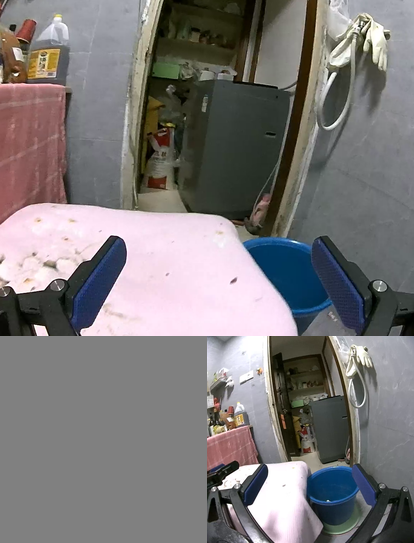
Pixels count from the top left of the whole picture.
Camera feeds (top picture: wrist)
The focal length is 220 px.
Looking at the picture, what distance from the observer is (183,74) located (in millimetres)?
1778

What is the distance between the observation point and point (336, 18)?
0.645 metres

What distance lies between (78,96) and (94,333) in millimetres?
703

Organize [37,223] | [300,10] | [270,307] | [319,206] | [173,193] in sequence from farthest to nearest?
[173,193] > [300,10] > [319,206] > [37,223] > [270,307]

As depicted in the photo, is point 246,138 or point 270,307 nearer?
point 270,307

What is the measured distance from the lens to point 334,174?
2.817 feet

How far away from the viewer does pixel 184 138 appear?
1.609 meters

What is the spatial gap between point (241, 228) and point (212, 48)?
162.1 cm

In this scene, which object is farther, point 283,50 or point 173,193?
point 173,193

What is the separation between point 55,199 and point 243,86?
1021 millimetres

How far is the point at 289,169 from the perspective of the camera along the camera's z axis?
38.36 inches

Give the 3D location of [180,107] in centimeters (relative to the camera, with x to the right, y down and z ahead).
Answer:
(-21.4, -48.4, 170.0)

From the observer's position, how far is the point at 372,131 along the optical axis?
0.662m

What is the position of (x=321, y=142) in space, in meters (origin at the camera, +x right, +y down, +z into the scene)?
(0.509, -0.119, 0.894)

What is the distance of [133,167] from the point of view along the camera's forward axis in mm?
776

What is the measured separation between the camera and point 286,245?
21.37 inches

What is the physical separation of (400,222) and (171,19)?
7.132 feet
